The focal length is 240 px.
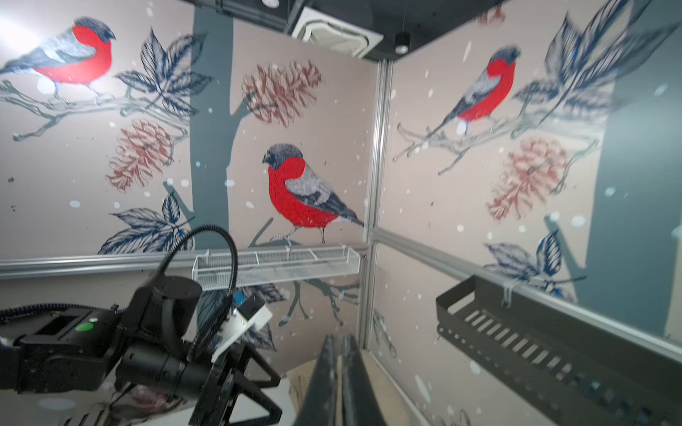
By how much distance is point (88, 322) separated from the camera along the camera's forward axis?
297 millimetres

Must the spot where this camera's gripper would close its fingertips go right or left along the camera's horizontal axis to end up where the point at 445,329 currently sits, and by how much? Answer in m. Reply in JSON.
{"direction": "right", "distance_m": 0.187}

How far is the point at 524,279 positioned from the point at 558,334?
0.345ft

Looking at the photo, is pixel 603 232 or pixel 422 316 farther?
pixel 422 316

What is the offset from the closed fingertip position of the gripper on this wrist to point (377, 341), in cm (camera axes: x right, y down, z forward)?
(13.2, 39.3, 76.1)

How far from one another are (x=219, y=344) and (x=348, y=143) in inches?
24.66

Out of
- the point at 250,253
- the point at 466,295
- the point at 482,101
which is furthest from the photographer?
the point at 250,253

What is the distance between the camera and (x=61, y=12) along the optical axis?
47.8 cm

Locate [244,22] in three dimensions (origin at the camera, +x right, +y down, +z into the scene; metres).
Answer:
(-0.247, -0.450, 0.614)

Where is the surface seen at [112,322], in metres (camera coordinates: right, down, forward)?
(-0.296, 0.138, 0.309)

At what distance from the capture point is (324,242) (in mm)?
802

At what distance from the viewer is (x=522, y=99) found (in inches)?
18.30

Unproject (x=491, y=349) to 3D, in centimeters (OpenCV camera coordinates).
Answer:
(21.7, 18.9, 34.3)

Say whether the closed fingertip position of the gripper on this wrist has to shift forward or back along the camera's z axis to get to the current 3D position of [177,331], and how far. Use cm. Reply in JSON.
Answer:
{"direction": "forward", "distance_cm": 20.8}

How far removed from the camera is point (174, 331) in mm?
298

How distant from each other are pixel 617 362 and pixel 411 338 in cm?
46.2

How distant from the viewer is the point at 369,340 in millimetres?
897

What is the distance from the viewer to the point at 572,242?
0.397 metres

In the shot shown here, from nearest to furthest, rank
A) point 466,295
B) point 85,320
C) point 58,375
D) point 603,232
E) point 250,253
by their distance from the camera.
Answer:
point 58,375, point 85,320, point 603,232, point 466,295, point 250,253

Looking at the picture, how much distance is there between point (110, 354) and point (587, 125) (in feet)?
2.395

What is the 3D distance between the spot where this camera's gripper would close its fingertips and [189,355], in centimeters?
31.6

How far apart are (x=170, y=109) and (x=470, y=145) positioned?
0.719m

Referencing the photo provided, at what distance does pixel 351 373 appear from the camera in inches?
2.90

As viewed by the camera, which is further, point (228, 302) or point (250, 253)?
point (250, 253)

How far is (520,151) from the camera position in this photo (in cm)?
46.9

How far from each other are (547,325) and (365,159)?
60.6 cm

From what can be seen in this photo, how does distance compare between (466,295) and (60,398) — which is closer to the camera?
(466,295)
